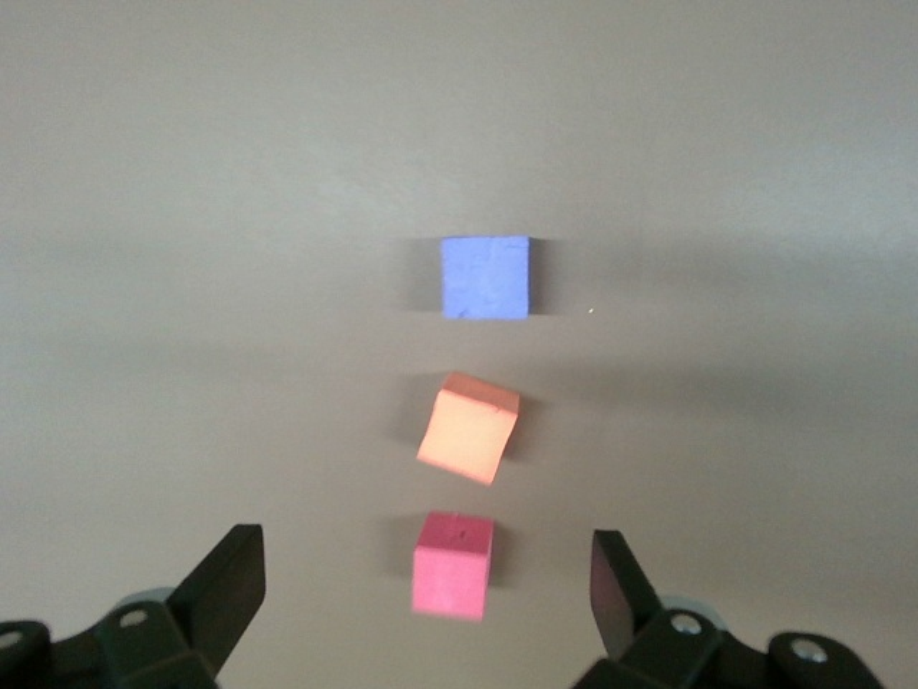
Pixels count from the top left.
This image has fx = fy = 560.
Suppose the wrist-camera picture is spun 180 degrees. Of the orange block at [476, 412] or the purple-blue cube at [485, 269], which ends up closer to the image's top?
the orange block
After rotating the image 180 degrees, would the orange block at [476, 412] be shown higher than the red-pink cube at [453, 541]?
no
